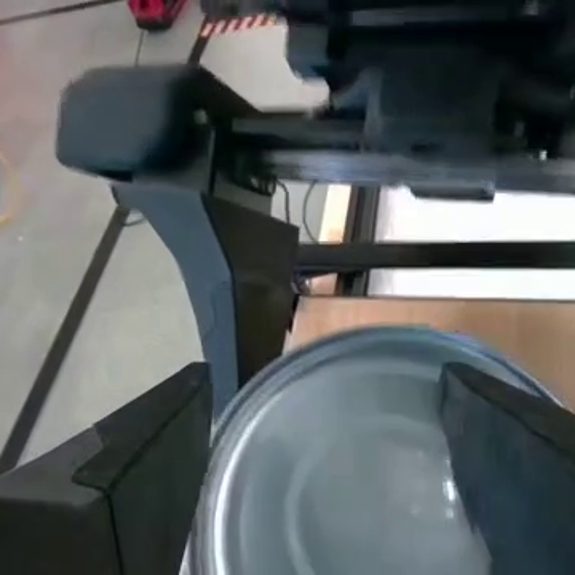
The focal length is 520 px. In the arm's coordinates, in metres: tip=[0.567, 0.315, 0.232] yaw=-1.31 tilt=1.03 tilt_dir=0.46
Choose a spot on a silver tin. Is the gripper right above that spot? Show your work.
Silver tin: pixel (406, 448)
Going straight down, the gripper lands at: (338, 399)
Error right in the image ≈ 0.013 m
Error up in the image ≈ -0.010 m
Image right, in the arm's axes = (cos(yaw), sin(yaw)) = (cos(-1.31), sin(-1.31)) = (0.258, -0.966)
Image up, in the arm's axes = (-sin(yaw), cos(yaw)) = (0.966, 0.258)
Move = error right · image right + error up · image up = 0.013 · (0.258, -0.966) + (-0.010) · (0.966, 0.258) = (-0.006, -0.015) m
Goal = tip + move = (0.567, 0.315) + (-0.006, -0.015) = (0.561, 0.300) m
Distance to move = √((-0.006)² + (-0.015)²) = 0.016 m
Lined up (within 0.02 m)? 0.016 < 0.02, so yes
